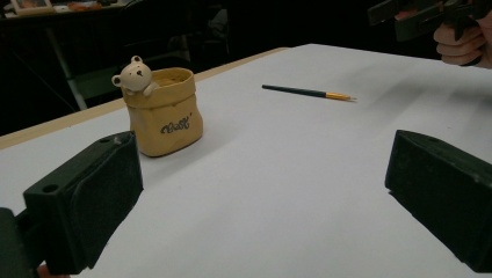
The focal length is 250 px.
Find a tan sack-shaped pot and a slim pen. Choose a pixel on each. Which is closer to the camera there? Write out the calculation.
Tan sack-shaped pot: pixel (166, 122), depth ~ 26.3 cm
Slim pen: pixel (311, 93), depth ~ 39.8 cm
Compare the depths: 26.3 < 39.8
Closer: tan sack-shaped pot
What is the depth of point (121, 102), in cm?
46.2
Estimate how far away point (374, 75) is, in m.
0.455
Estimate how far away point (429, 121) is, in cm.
31.2
